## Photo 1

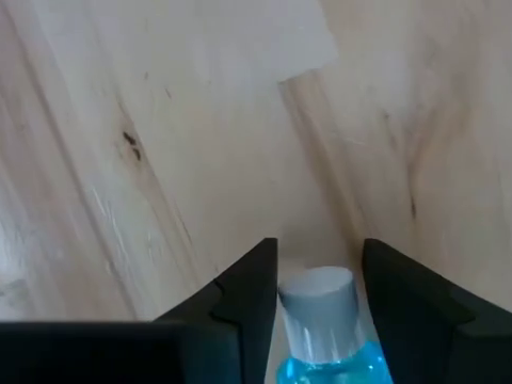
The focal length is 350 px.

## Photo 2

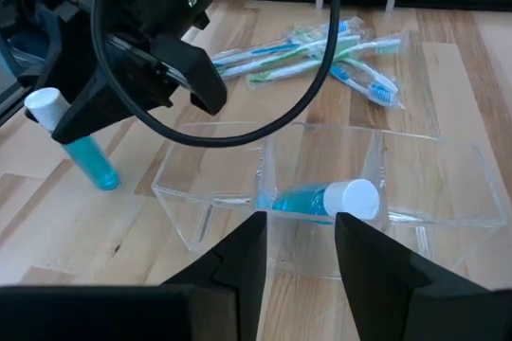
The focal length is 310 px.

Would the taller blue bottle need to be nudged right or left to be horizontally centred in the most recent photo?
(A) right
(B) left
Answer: (A)
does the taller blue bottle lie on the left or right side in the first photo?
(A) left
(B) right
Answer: (B)
